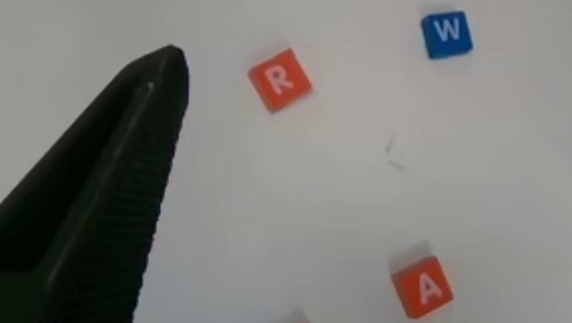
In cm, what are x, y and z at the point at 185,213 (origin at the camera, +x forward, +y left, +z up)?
(40.6, 5.8, -3.0)

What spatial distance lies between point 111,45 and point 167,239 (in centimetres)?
12.4

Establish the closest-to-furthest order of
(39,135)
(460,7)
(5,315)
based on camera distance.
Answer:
(5,315) < (39,135) < (460,7)

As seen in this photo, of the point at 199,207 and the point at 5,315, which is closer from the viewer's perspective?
the point at 5,315

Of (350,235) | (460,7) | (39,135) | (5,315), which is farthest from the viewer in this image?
(460,7)

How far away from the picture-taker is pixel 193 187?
40.9 centimetres

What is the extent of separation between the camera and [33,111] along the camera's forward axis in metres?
0.398

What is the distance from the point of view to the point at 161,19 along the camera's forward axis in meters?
0.419

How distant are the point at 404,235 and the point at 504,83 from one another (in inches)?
5.46

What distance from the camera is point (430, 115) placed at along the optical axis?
1.465 feet

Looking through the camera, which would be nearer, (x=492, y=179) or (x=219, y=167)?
(x=219, y=167)

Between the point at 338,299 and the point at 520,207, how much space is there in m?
0.148

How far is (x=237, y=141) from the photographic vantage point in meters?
0.418

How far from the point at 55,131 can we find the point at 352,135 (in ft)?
0.594

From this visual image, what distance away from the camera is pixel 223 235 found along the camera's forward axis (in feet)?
1.341

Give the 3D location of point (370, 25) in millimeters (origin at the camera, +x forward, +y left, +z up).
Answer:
(447, -60, 96)

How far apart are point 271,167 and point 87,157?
323mm

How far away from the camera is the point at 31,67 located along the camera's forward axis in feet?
1.315

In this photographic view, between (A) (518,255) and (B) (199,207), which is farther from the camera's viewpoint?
(A) (518,255)

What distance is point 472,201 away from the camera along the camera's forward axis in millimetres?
444

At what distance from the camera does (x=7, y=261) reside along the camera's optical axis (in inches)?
3.37

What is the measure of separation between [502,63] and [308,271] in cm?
21.0

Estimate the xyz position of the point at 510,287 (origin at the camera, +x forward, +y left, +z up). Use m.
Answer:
(0.441, -0.156, -0.087)
